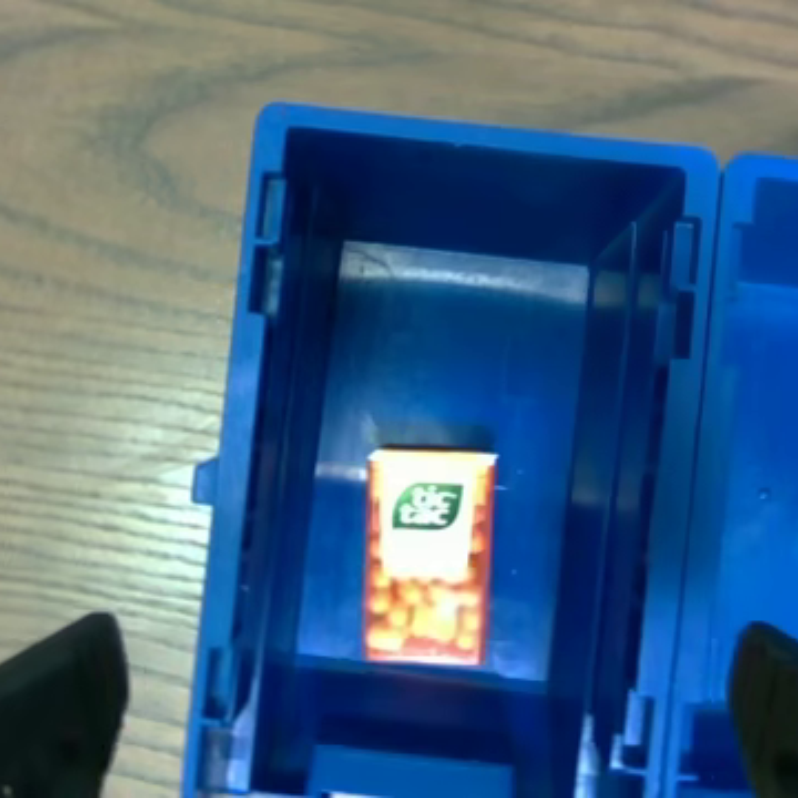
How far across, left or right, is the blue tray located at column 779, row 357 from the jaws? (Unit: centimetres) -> Right by 10.5 cm
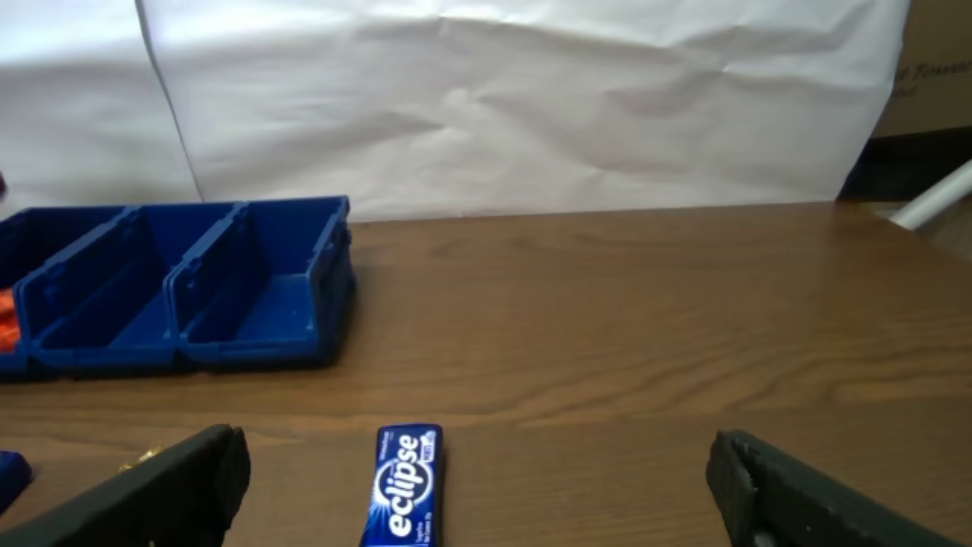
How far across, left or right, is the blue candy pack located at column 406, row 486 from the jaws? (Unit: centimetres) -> Left by 4.3 cm
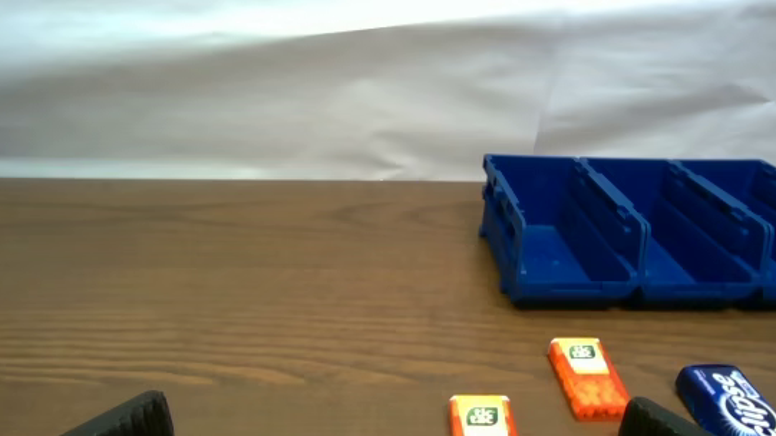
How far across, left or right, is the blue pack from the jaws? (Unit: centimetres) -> Right by 19.9 cm
